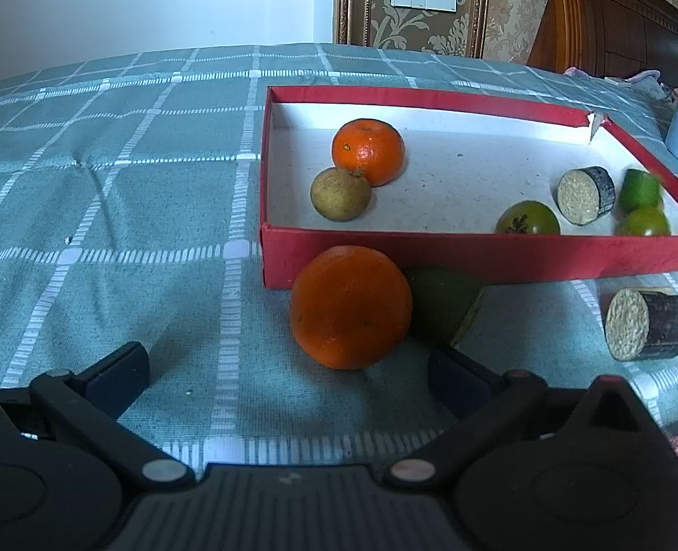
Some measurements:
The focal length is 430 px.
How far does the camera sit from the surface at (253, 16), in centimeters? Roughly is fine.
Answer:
About 73 centimeters
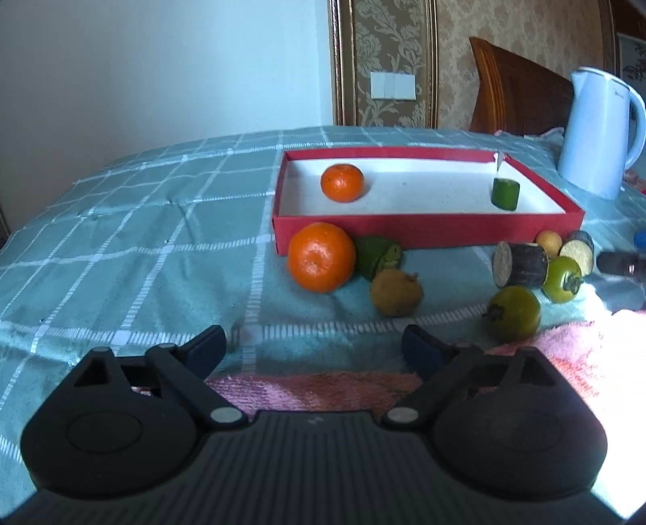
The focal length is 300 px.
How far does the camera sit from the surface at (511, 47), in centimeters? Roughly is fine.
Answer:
About 92 centimeters
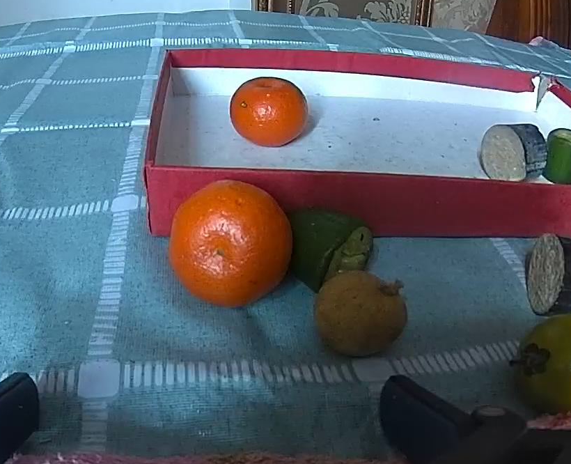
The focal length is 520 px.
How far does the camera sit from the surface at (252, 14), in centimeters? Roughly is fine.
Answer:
About 63 centimeters
